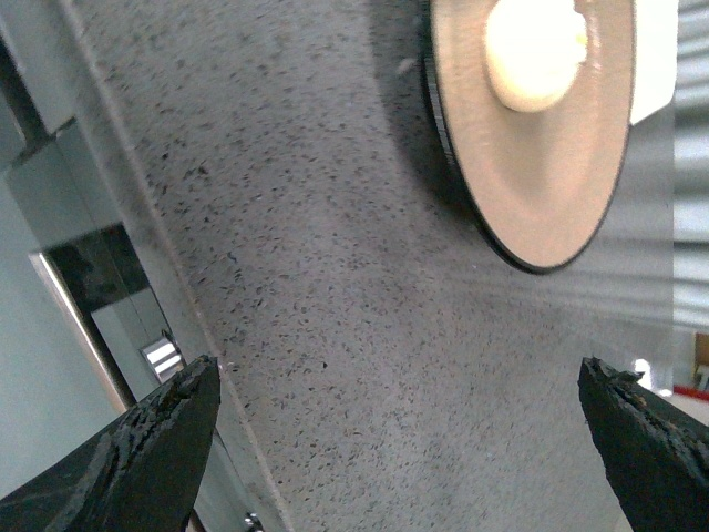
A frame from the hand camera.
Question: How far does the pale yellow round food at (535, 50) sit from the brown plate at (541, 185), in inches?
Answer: 3.2

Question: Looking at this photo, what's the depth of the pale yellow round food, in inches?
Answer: 7.7

